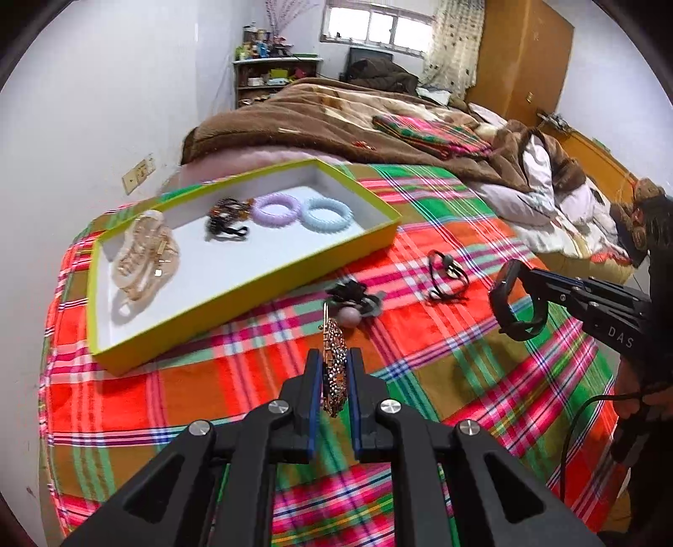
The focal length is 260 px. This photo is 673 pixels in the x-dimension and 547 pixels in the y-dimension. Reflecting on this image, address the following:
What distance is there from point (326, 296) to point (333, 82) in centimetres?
170.5

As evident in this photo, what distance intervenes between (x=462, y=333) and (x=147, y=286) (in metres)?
0.257

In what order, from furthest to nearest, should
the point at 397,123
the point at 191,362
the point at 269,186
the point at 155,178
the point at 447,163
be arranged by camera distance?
the point at 155,178 > the point at 397,123 > the point at 447,163 > the point at 269,186 > the point at 191,362

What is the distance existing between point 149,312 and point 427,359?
0.218 metres

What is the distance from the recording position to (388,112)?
87.0cm

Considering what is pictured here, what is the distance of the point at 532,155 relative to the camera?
0.634 meters

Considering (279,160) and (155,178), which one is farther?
(155,178)

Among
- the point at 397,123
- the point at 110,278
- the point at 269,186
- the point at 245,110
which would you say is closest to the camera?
the point at 110,278

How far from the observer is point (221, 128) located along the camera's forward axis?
1.287ft

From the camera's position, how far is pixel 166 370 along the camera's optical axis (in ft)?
0.474

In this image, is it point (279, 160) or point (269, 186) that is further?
point (279, 160)

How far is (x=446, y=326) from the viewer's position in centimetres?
19.4

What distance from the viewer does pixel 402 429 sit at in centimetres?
6.4

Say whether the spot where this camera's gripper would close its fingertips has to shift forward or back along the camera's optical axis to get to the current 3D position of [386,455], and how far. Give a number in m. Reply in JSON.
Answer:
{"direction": "back", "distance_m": 0.067}

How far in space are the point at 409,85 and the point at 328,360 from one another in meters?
2.516

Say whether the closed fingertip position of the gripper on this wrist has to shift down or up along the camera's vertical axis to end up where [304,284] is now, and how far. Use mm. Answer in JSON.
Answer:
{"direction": "up", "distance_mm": 39}

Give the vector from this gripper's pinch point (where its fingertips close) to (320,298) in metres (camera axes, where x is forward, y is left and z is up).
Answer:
(0.068, 0.009, 0.028)

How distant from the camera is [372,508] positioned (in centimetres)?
10.8

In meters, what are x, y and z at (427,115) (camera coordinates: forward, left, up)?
(1.093, -0.508, 0.938)

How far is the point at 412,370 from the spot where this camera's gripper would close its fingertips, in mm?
70

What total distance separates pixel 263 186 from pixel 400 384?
250 mm

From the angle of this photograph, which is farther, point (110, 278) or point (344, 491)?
point (110, 278)

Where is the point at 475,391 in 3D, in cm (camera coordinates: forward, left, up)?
(15.9, -10.5, -7.5)

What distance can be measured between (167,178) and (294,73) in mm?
1489

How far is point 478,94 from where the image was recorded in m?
1.587

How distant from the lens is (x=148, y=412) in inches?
4.86

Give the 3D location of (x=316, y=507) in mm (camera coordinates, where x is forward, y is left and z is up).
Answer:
(107, 9, -123)
